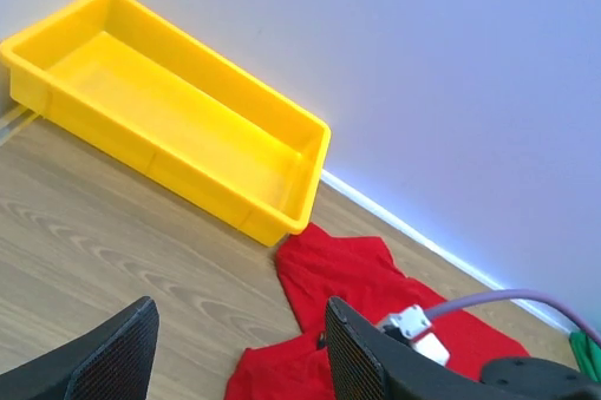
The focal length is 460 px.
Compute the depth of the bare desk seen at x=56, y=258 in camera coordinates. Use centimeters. Maybe 42.6cm.
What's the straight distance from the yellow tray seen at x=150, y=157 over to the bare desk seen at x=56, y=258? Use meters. About 0.154m apart.
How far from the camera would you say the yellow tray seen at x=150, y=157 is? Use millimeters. Estimated at 509mm.
